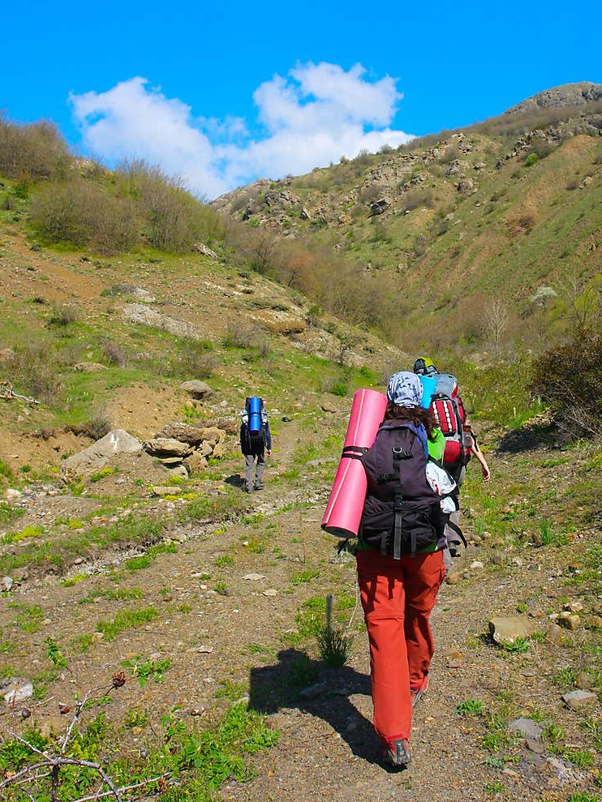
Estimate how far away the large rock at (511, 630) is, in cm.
427.7
